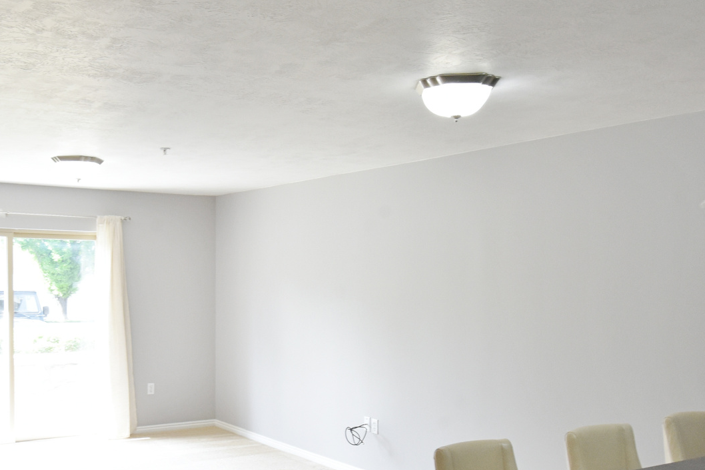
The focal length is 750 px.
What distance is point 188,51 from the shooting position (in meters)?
2.84

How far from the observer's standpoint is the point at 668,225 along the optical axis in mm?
4178

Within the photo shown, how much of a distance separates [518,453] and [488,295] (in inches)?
39.9

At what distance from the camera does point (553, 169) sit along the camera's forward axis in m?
4.72

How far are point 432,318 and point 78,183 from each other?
134 inches

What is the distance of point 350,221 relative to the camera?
6.10m

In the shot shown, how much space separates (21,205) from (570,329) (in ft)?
15.9

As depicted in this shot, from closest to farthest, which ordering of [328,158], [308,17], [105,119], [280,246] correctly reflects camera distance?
[308,17]
[105,119]
[328,158]
[280,246]

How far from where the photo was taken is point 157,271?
7484mm

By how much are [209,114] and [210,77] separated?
2.32ft

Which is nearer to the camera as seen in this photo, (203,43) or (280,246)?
(203,43)

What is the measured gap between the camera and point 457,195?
5.25 metres

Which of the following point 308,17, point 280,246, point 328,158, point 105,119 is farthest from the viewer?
point 280,246

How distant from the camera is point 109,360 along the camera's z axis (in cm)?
697

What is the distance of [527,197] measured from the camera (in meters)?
4.83

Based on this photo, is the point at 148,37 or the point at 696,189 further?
the point at 696,189

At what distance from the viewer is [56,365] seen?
6920 millimetres

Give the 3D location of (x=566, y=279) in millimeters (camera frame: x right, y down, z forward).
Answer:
(1229, 274, 4603)

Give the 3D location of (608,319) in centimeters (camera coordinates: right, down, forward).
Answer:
(140, 48, 438)

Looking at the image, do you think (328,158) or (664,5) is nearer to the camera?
(664,5)

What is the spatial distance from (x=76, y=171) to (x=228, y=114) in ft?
6.89

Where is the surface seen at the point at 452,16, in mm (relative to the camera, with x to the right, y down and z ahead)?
(304, -683, 2546)

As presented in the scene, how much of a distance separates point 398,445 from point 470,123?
253 cm
